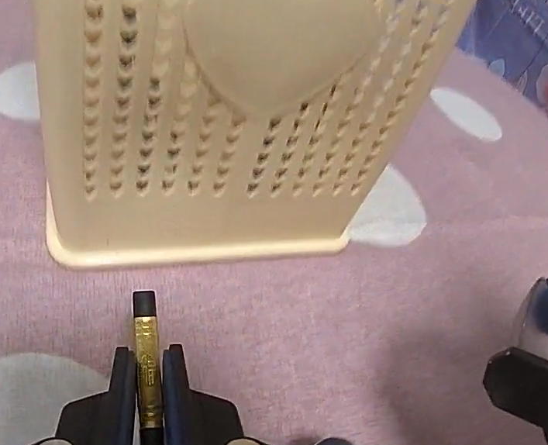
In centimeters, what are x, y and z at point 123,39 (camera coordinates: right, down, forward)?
(-3.6, -4.7, 11.0)

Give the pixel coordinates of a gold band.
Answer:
(145, 339)

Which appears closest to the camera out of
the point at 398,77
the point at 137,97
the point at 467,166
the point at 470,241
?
the point at 137,97

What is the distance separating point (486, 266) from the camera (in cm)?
24.4

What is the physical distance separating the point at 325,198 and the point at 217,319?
6.3cm

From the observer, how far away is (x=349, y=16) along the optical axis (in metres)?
0.124

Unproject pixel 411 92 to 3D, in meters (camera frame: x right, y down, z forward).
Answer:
(0.049, -0.044, 0.156)

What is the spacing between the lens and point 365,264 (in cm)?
21.6

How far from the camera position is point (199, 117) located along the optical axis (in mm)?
137

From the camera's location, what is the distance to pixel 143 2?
103 mm

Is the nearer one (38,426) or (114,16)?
(114,16)

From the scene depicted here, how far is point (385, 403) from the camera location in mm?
170

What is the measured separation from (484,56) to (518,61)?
9.6cm

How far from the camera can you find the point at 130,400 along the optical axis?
0.092m

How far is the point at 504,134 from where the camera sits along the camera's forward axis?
370mm

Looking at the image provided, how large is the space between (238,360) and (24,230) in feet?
0.329

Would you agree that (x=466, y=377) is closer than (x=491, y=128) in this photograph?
Yes

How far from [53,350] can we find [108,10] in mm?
111

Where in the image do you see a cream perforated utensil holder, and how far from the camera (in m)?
[226, 68], 0.125 m
